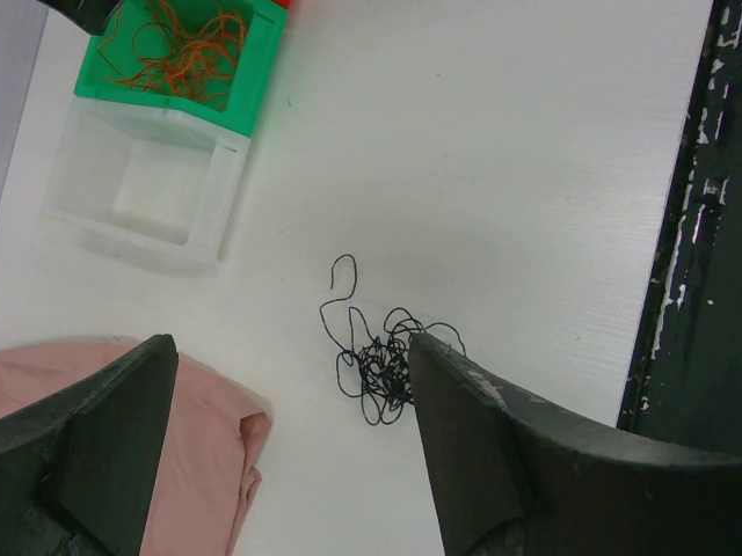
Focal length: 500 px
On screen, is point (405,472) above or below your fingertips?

Point (405,472) appears below the fingertips in the picture.

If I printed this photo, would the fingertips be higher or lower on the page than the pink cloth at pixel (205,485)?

In the photo, the fingertips appear higher than the pink cloth at pixel (205,485).

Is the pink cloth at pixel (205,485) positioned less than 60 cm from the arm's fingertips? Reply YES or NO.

YES

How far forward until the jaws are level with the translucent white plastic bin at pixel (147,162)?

Around 35.7 cm to go.

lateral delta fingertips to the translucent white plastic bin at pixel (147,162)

Roughly 15.5 cm left for the translucent white plastic bin at pixel (147,162).

